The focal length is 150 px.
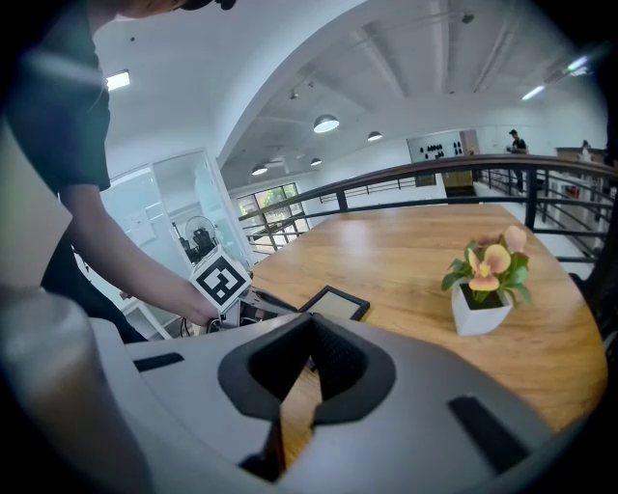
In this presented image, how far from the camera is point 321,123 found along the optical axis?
7.143ft

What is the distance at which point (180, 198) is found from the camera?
245.9 centimetres

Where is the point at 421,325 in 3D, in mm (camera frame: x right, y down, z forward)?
(173, 130, 179)

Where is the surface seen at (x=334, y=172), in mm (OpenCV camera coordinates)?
(1001, -3069, 5903)

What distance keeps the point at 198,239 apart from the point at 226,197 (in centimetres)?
163.8

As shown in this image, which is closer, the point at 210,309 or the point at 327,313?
the point at 210,309

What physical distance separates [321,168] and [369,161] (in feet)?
6.807

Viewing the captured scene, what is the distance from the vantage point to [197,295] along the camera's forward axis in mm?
182

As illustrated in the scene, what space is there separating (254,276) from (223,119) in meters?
2.429

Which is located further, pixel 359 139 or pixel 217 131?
pixel 359 139

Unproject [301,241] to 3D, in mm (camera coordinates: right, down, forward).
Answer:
(-48, -7, 716)

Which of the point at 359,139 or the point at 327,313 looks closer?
the point at 327,313

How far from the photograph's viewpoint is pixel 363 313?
241 mm

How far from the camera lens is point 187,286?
181mm

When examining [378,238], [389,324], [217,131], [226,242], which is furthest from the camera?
[226,242]

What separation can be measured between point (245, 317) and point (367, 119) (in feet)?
19.295

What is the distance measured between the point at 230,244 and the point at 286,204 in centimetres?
191.8

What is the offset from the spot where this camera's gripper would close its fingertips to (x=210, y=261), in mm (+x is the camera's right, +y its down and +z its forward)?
(-132, -27, 69)

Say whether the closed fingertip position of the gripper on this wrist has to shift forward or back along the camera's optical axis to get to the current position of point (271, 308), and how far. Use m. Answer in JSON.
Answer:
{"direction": "forward", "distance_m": 0.124}

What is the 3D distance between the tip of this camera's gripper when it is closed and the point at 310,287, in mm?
270

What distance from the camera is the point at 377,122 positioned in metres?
3.807

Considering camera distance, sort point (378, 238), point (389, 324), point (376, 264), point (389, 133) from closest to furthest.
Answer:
point (389, 324) < point (376, 264) < point (378, 238) < point (389, 133)

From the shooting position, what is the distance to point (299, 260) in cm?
53.4

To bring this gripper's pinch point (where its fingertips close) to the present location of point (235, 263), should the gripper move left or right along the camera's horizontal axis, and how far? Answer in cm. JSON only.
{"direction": "left", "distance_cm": 10.0}

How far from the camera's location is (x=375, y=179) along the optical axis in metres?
0.858

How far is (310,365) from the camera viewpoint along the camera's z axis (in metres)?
0.180

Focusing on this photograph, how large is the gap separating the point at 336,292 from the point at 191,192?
388.4 centimetres
